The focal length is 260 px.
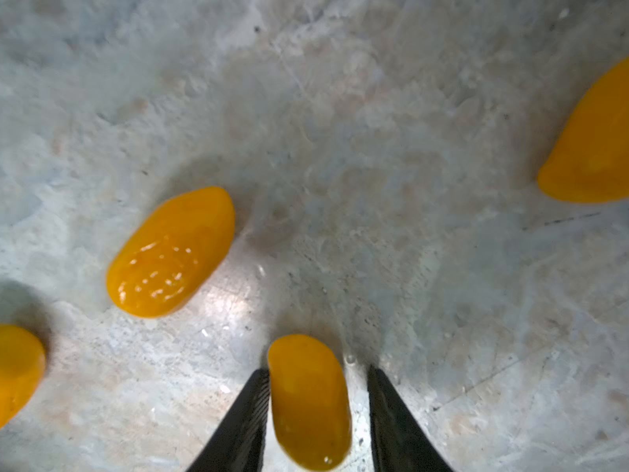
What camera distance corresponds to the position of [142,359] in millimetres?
96

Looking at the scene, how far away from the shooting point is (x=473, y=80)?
0.234 feet

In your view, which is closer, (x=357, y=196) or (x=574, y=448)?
(x=357, y=196)

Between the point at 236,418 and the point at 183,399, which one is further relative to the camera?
the point at 183,399

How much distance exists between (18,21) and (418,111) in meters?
0.108

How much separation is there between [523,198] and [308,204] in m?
0.064

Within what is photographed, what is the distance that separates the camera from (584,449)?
0.106m

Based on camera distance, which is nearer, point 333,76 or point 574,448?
point 333,76

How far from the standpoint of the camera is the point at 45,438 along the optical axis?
0.106m

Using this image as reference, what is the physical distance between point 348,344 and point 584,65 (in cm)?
10.0

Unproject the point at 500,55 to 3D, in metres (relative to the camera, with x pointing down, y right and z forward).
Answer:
(-0.044, 0.049, 0.070)

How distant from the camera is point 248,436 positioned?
2.87 inches

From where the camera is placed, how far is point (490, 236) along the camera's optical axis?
8.3cm

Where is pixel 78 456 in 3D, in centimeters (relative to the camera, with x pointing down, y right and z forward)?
(8.4, -9.7, 10.8)

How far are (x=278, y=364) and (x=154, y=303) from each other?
0.132ft

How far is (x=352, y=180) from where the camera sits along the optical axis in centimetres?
7.8

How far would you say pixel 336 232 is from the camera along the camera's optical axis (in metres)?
0.083

